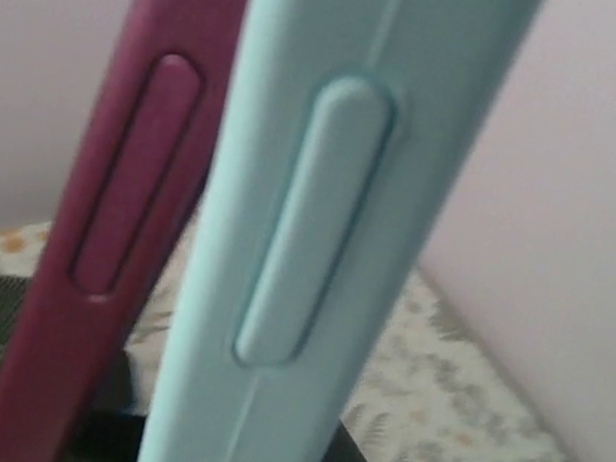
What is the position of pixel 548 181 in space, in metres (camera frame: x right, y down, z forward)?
(0.186, -0.040, 0.527)

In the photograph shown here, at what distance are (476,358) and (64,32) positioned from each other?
551 mm

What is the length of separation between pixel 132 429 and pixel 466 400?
1.760 feet

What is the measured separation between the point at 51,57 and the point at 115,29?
0.264 ft

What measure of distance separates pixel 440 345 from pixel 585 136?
0.25 m

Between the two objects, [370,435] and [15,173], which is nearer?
[370,435]

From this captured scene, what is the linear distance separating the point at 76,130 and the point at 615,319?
0.60 m

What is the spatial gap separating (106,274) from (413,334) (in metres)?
0.61

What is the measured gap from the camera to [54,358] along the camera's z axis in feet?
0.22

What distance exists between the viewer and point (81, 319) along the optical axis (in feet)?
0.21

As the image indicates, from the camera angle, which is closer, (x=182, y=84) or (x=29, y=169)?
(x=182, y=84)

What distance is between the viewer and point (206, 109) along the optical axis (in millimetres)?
52

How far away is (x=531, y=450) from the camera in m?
0.56

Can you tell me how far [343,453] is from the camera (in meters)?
0.07

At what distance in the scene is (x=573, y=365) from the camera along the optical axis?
1.792 feet

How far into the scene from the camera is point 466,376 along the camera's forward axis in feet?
2.03

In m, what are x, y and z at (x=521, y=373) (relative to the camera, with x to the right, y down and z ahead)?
(0.189, 0.127, 0.613)

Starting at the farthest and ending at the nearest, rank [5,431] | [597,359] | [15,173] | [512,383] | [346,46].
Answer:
[15,173]
[512,383]
[597,359]
[5,431]
[346,46]

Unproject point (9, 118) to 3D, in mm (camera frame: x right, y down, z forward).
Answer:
(-354, -133, 715)

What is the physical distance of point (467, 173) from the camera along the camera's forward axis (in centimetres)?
62.5

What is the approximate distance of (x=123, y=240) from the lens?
59 millimetres

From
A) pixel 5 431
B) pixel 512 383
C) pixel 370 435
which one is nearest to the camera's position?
pixel 5 431

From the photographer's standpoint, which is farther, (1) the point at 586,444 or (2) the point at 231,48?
(1) the point at 586,444
